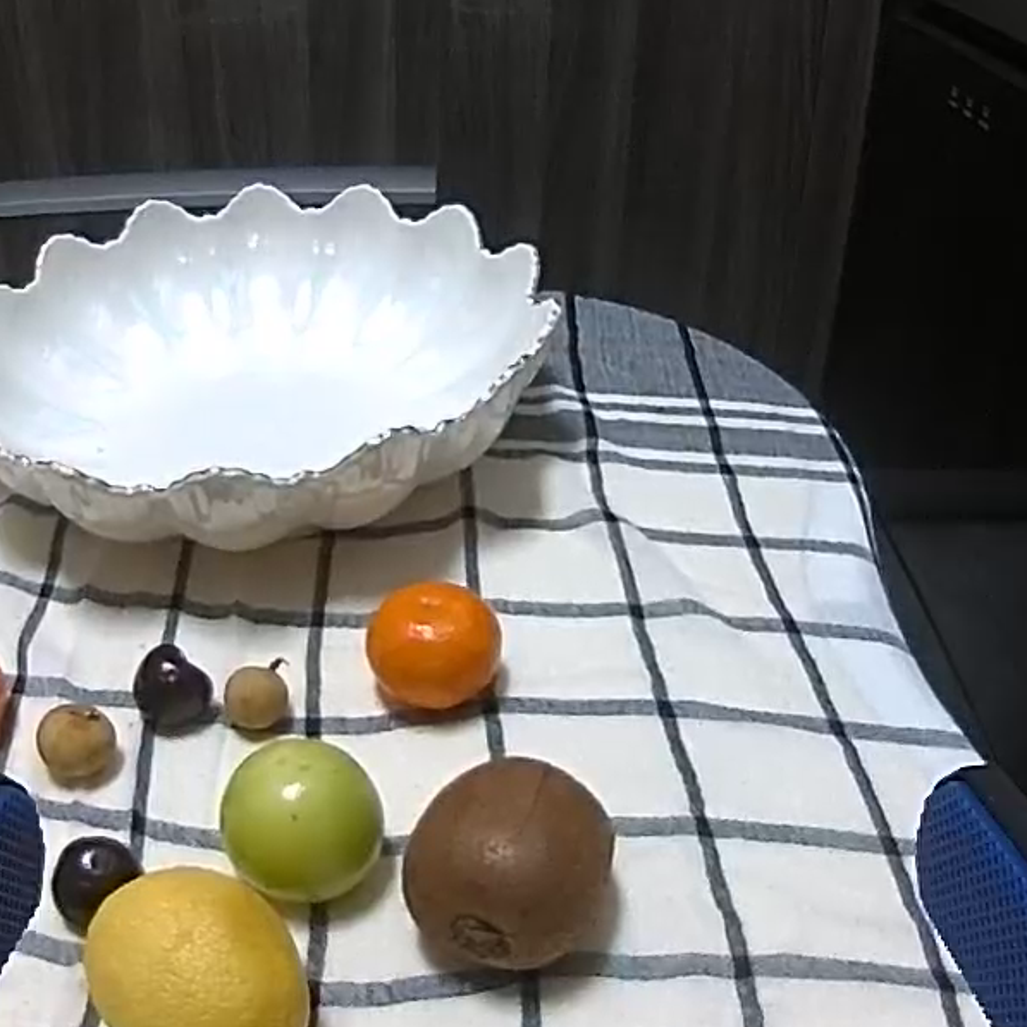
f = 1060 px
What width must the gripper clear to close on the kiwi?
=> About 2.2 inches.
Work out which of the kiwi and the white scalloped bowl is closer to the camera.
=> The kiwi.
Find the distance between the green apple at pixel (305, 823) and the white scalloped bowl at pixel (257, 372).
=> About 12.8 inches.
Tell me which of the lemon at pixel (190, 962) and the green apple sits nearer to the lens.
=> The lemon.
